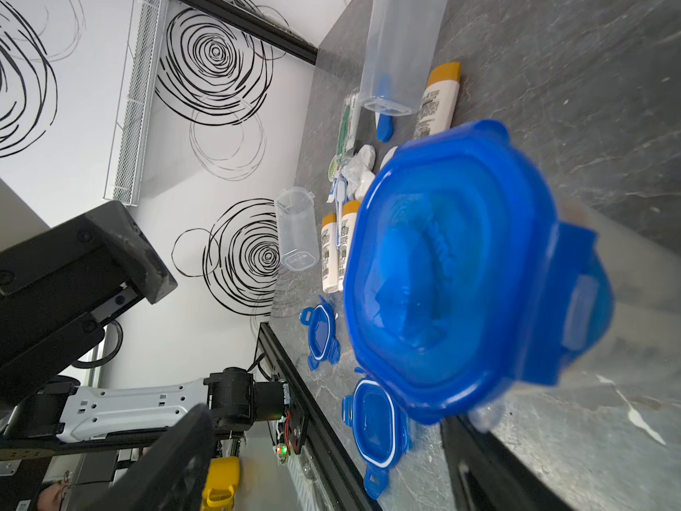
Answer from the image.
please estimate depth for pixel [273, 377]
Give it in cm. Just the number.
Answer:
60.2
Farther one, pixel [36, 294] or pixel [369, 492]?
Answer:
pixel [369, 492]
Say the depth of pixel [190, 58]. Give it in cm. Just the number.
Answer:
68.7
